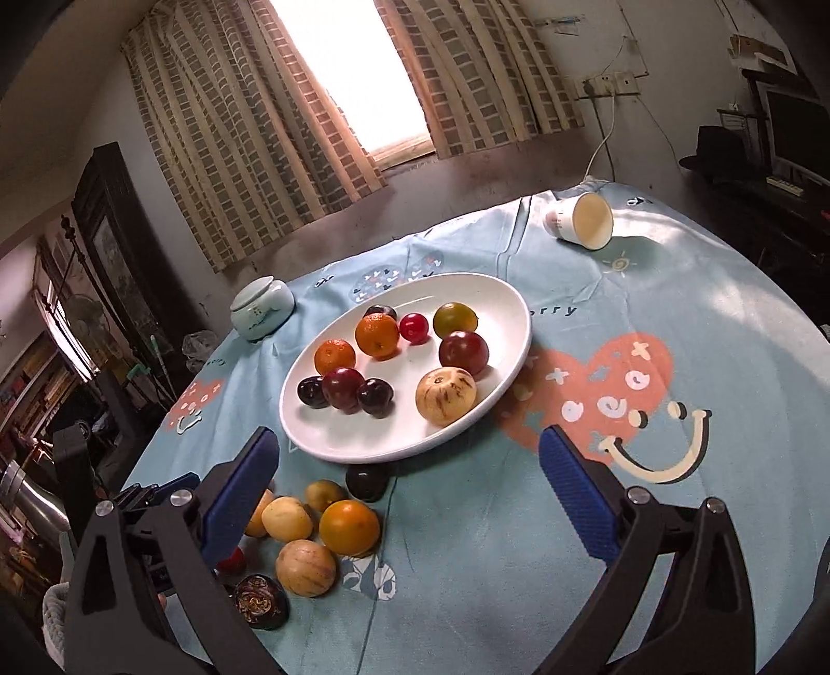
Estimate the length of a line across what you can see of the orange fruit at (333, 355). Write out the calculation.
Real size ≈ 4.5 cm
Edges: (313, 361), (353, 350)
Size in pixels = √((353 − 313)² + (361 − 350)²) = 41 px
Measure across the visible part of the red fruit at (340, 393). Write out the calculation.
Real size ≈ 3.8 cm
Edges: (337, 408), (346, 367)
Size in pixels = √((346 − 337)² + (408 − 367)²) = 42 px
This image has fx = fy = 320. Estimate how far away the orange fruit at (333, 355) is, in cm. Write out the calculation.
Depth = focal length × real size ÷ size in pixels = 320 × 4.5 ÷ 41 = 35.1 cm
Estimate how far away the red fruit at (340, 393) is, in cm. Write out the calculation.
Depth = focal length × real size ÷ size in pixels = 320 × 3.8 ÷ 42 = 29.0 cm
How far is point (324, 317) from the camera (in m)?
0.504
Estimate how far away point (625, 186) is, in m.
0.440
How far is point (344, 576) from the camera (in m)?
0.166
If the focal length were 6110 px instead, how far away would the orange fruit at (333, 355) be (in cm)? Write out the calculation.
Depth = focal length × real size ÷ size in pixels = 6110 × 4.5 ÷ 41 = 670.6 cm
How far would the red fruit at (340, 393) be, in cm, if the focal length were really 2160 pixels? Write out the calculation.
Depth = focal length × real size ÷ size in pixels = 2160 × 3.8 ÷ 42 = 195.4 cm
